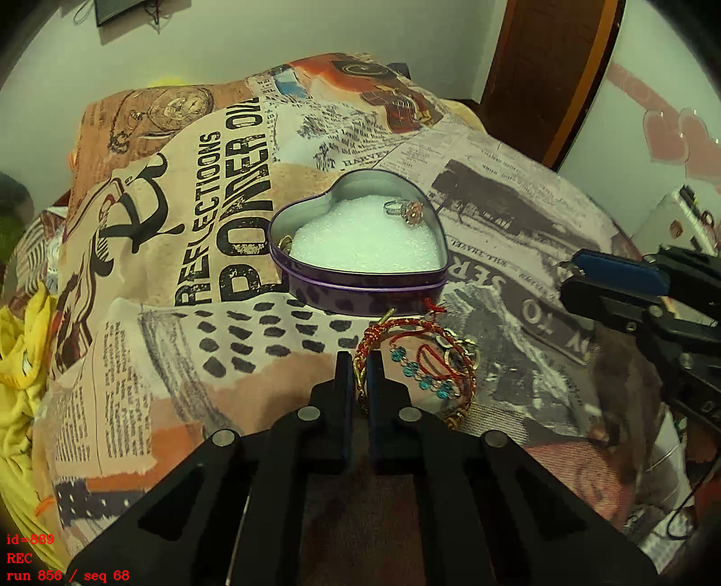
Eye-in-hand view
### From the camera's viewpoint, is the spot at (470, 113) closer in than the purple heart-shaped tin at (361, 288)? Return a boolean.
False

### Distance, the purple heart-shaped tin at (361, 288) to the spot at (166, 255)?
Approx. 13.1 centimetres

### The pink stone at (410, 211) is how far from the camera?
Approx. 16.5 centimetres

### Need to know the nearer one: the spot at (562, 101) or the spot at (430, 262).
The spot at (430, 262)

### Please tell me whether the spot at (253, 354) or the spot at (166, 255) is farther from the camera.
The spot at (166, 255)

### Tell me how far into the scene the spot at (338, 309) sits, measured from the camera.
Approx. 14.9 centimetres

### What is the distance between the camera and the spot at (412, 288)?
Approx. 13.3 centimetres

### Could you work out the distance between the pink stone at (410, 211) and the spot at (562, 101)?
Approx. 181.9 centimetres

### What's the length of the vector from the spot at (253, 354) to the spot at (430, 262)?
Approx. 9.8 centimetres

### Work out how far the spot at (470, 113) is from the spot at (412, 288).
Approx. 50.2 centimetres

